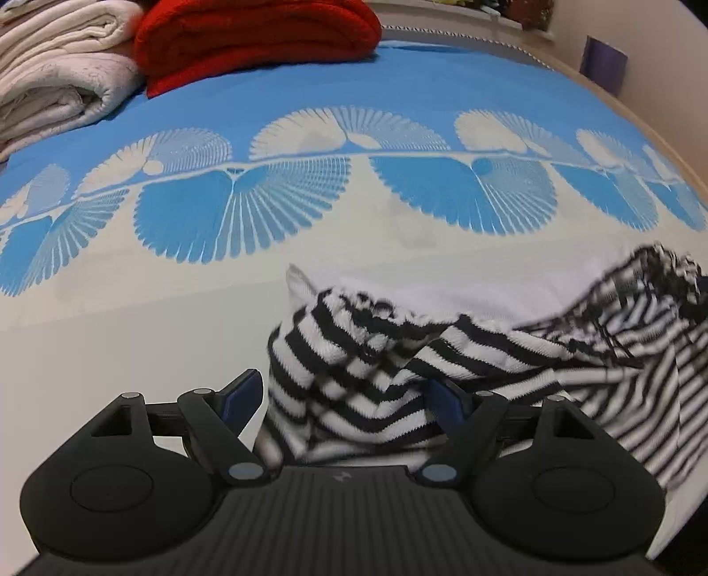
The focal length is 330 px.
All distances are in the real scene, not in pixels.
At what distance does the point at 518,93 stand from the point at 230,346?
81.4cm

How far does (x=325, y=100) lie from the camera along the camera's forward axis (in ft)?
1.636

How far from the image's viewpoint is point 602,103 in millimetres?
709

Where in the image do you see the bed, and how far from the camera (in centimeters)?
(111, 354), 23.0 centimeters

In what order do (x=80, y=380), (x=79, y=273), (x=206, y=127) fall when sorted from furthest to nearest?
(x=206, y=127) > (x=79, y=273) > (x=80, y=380)

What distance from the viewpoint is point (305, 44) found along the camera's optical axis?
0.584 meters

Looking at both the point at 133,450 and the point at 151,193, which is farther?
the point at 151,193

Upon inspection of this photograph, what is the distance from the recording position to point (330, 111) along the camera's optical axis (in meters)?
0.471

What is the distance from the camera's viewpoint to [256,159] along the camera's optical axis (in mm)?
387

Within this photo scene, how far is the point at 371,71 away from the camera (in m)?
0.604

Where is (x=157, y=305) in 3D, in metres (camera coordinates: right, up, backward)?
(-0.174, -0.008, -0.261)

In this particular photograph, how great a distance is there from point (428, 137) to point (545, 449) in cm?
46.5

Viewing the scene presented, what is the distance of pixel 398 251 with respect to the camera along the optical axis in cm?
29.8

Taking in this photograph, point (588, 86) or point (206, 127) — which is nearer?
point (206, 127)

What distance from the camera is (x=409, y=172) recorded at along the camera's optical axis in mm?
379

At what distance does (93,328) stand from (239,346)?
160 mm

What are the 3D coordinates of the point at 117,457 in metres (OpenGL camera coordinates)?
(-0.052, -0.036, -0.053)

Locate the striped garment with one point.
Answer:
[354,354]

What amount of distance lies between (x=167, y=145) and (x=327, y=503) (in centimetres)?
54.1
